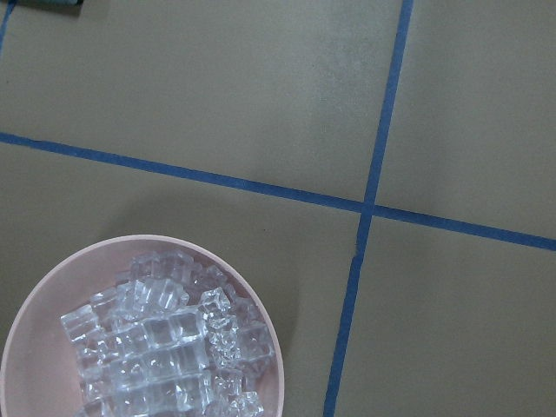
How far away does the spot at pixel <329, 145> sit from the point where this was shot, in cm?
Roughly 37.9 centimetres from the viewpoint.

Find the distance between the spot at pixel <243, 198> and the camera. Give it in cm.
That's 38.1 centimetres.

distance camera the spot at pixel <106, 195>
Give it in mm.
That's 392 millimetres.

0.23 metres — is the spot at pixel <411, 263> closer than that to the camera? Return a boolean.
False

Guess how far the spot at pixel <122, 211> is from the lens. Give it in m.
I'd estimate 0.390 metres.

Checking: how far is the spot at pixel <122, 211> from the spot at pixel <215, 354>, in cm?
It comes to 16.8 centimetres.

